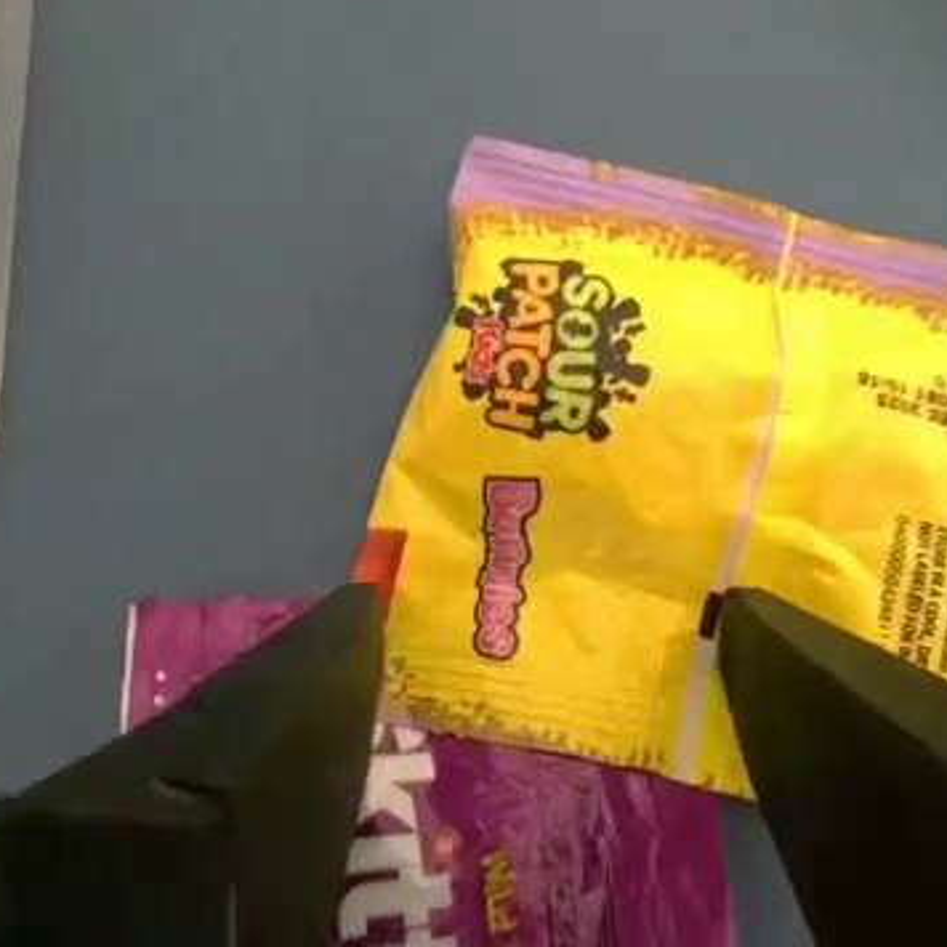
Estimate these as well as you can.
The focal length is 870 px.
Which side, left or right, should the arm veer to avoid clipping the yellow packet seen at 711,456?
left
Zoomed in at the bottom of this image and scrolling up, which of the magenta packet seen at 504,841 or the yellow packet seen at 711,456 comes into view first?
the magenta packet
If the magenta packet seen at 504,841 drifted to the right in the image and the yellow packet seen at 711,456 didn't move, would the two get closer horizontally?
yes
